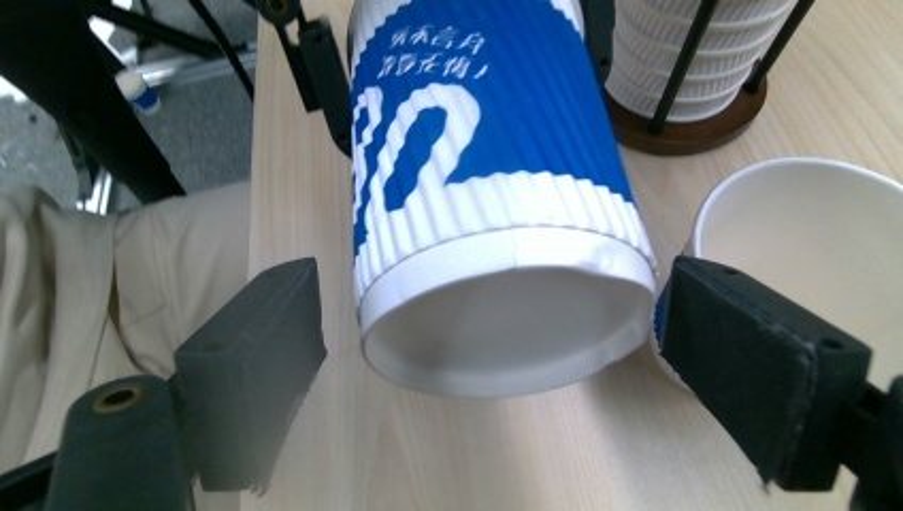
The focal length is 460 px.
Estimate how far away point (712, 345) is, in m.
0.081
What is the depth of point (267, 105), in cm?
31.9
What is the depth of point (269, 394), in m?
0.073
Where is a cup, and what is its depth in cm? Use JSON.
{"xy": [505, 260], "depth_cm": 7.9}
